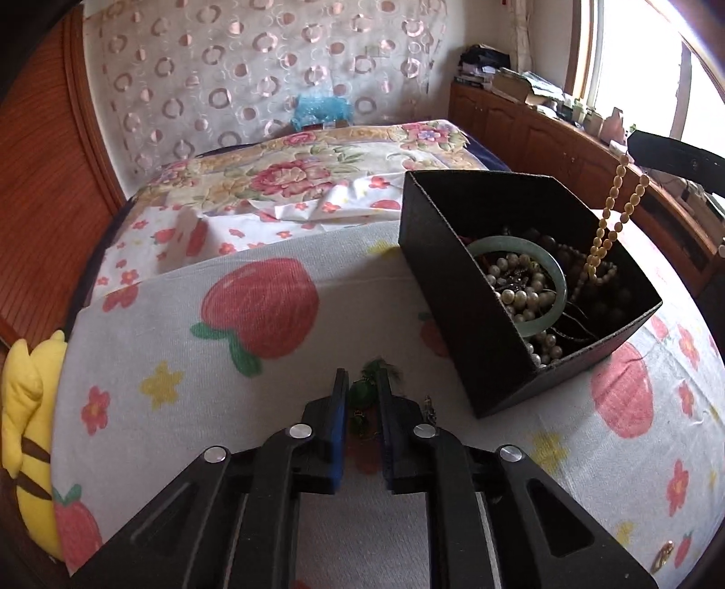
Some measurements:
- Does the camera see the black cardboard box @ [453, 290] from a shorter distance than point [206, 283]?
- Yes
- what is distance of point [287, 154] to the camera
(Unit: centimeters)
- 93.3 cm
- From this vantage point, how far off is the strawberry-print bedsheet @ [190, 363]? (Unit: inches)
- 5.3 in
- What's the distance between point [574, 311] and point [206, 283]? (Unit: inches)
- 9.4 in
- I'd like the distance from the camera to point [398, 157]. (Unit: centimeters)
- 90.6 cm
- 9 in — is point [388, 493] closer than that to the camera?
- Yes
